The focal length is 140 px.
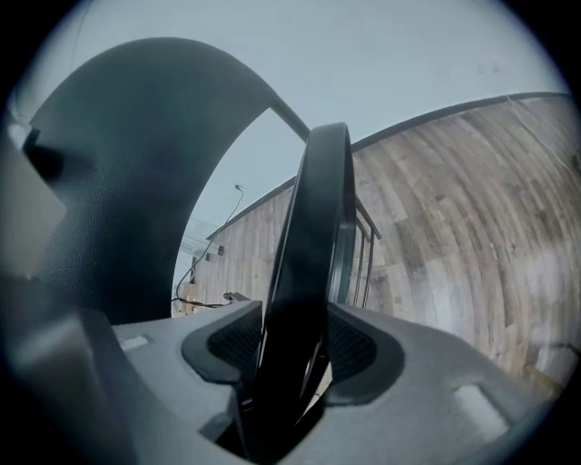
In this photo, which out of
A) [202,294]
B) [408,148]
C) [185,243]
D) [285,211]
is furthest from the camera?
[202,294]

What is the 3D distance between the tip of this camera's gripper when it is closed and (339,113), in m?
1.042

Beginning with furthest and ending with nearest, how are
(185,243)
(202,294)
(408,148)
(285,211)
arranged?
(202,294)
(185,243)
(285,211)
(408,148)

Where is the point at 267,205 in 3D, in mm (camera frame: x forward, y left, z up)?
(1392, 249, 297)

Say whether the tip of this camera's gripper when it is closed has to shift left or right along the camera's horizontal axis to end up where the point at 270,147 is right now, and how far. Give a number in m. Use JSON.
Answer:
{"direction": "left", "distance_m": 0.146}

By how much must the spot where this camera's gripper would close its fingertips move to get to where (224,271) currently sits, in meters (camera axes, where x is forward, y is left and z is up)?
(1.449, 0.810, -0.399)

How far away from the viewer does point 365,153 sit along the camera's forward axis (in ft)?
2.860

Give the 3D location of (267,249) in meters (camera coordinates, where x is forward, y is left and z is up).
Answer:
(1.191, 0.211, -0.132)

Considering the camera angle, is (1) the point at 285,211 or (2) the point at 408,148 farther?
(1) the point at 285,211

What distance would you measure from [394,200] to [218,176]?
1.336m

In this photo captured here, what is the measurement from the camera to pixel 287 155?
37.93 inches

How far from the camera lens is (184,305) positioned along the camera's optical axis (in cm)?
180.5

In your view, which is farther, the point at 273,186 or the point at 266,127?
the point at 273,186

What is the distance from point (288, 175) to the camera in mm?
1140

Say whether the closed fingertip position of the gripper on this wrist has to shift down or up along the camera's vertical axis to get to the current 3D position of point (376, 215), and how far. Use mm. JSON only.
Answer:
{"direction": "up", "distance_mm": 162}

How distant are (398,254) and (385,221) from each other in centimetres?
20.2

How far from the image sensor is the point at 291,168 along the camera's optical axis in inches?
42.35

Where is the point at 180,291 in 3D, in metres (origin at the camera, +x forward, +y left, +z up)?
(1.855, 1.892, -0.983)

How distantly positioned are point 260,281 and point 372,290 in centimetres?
85.2

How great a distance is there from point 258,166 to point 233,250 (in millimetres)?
997

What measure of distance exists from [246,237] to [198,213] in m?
0.731

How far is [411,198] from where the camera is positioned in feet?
2.009

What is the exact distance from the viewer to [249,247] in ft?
4.497

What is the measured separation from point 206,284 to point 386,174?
96.64 inches

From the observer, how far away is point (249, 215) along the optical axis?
155.8cm

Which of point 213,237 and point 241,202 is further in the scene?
point 213,237

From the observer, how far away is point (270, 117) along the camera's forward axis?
0.696 metres
